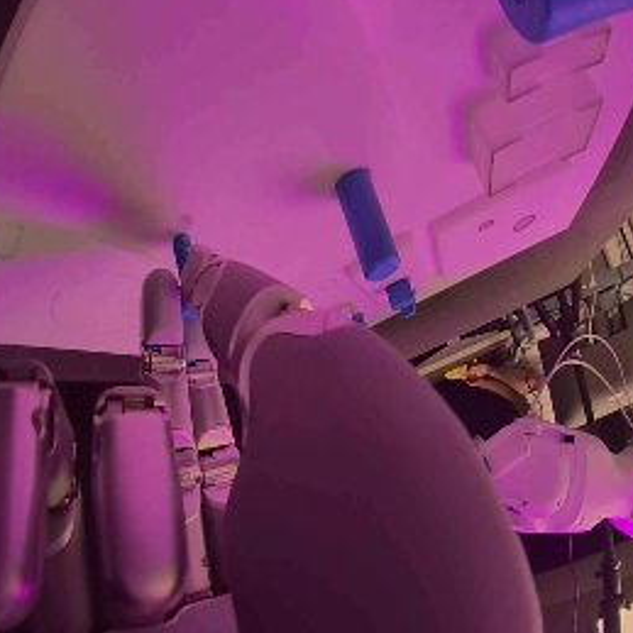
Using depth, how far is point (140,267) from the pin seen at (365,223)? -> Around 0.115 meters
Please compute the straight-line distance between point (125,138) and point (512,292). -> Around 0.590 meters
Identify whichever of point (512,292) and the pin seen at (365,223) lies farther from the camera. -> Point (512,292)
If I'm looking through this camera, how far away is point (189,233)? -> Around 0.151 meters
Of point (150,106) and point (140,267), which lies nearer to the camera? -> Point (150,106)
